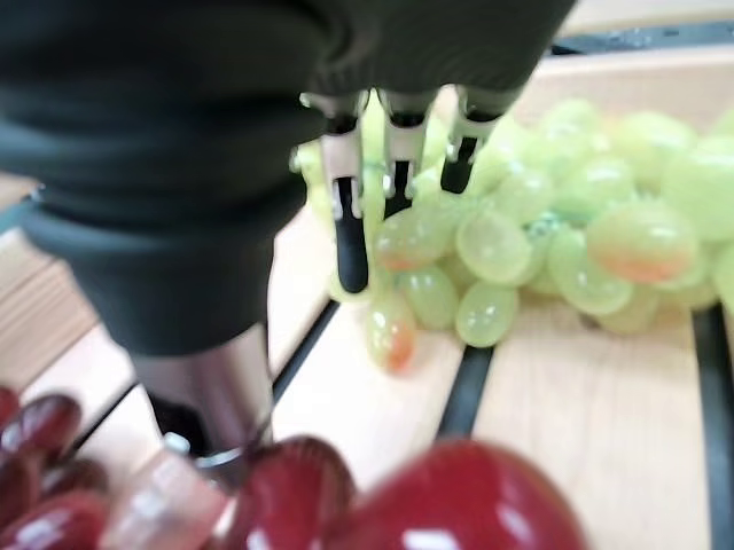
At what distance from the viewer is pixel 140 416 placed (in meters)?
0.162

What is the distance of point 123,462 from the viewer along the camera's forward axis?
147 mm

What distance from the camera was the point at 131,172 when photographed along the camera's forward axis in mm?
44

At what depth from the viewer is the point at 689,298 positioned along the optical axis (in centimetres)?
11.8

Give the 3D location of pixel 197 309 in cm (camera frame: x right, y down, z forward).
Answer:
(-2.5, 0.3, 5.9)

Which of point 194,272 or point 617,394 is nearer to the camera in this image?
point 194,272

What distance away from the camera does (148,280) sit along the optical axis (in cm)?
5.3

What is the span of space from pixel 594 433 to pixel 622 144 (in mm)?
93

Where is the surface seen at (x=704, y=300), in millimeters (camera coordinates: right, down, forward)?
(117, 3, 119)

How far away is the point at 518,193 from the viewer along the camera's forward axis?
12.3 cm

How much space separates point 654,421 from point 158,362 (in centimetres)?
13.2

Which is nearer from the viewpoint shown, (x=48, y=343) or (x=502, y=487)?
(x=502, y=487)

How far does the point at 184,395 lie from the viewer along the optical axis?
6.9 centimetres

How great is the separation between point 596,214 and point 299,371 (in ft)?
0.402

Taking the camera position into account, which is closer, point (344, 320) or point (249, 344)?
point (249, 344)

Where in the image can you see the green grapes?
(539, 241)

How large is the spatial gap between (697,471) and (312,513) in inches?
4.02

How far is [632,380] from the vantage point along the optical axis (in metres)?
0.115
